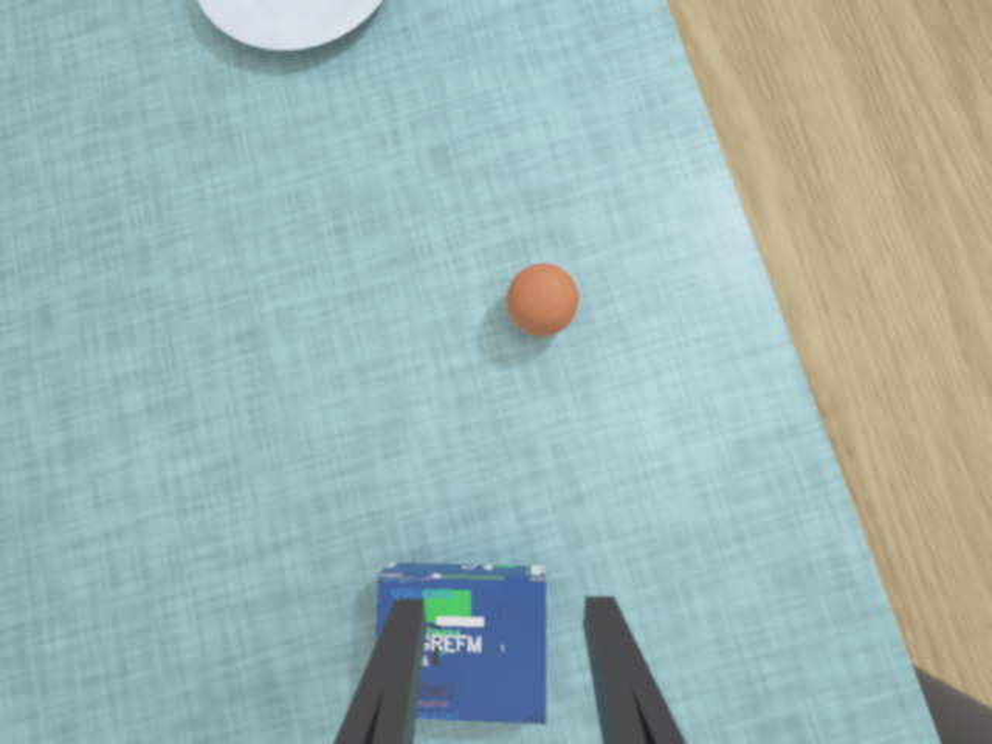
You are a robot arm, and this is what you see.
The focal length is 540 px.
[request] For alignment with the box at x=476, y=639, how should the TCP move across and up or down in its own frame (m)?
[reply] left by 0.011 metres / down by 0.184 metres
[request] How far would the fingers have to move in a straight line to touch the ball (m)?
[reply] 0.231 metres
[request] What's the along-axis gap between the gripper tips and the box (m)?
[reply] 0.141 metres
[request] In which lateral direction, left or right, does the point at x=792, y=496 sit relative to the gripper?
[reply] right
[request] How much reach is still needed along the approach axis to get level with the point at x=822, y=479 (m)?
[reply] 0.200 metres
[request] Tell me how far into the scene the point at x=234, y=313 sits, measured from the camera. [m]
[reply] 0.351 metres
